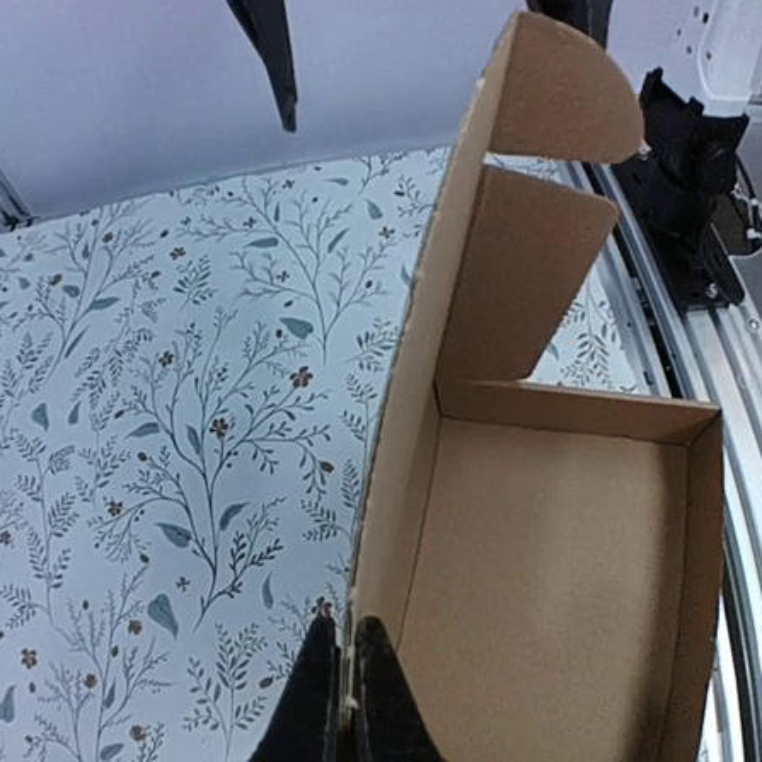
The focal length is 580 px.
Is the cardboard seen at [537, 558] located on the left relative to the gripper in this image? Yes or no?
No.
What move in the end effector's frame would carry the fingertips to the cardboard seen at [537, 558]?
11.9 centimetres to the right; 17.4 centimetres down; 18.4 centimetres forward.
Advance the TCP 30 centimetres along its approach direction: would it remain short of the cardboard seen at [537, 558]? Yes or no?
No.
